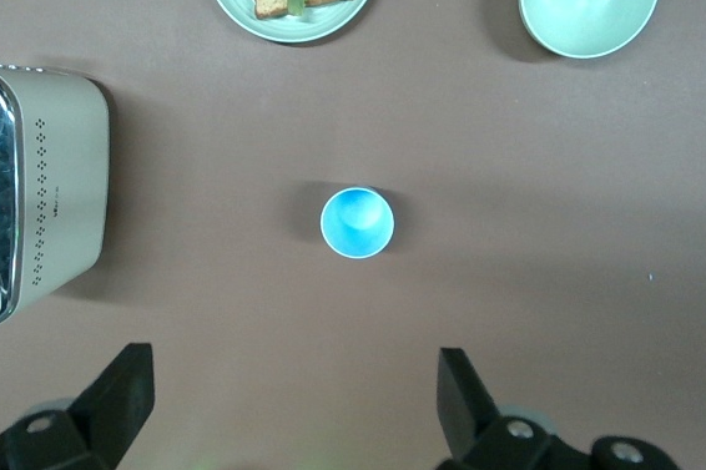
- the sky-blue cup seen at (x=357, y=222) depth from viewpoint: 59.3 cm
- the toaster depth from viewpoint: 43.0 cm
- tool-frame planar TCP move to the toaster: Left by 26.8 cm; up by 8.9 cm
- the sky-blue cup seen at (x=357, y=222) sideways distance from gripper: Right by 4.7 cm
